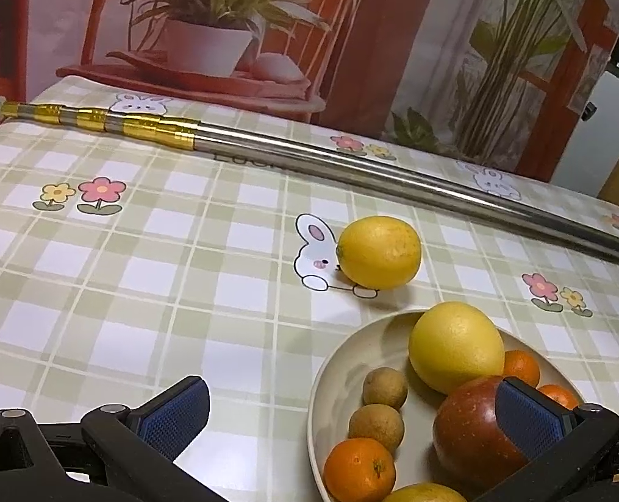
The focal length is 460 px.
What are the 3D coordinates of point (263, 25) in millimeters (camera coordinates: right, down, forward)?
(-79, -360, 664)

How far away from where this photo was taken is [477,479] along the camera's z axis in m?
0.191

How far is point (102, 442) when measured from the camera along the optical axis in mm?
80

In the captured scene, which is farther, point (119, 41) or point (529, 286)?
point (119, 41)

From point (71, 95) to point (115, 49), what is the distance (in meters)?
0.208

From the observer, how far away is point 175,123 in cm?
43.4

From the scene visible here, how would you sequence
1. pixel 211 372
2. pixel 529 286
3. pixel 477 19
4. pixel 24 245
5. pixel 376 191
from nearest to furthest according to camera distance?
1. pixel 211 372
2. pixel 24 245
3. pixel 529 286
4. pixel 376 191
5. pixel 477 19

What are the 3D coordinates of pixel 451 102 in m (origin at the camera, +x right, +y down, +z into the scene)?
(0.253, -0.274, 0.769)

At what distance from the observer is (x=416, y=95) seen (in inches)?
29.98

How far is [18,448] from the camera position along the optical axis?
7.9cm

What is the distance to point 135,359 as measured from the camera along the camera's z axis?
0.811ft

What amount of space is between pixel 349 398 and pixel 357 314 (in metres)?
0.081

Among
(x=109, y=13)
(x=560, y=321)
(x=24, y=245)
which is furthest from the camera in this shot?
(x=109, y=13)

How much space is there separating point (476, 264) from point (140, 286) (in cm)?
29.7

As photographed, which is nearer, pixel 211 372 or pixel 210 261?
pixel 211 372

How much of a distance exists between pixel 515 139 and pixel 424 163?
1.201ft

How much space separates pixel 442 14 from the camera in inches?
26.19

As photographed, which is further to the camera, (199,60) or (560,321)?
(199,60)

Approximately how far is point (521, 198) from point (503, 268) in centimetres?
19.7

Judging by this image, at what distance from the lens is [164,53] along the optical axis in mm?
674

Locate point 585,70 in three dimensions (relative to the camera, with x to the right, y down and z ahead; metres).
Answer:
(0.528, -0.364, 0.720)

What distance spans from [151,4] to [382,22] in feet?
1.224

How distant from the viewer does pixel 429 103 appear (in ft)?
2.534
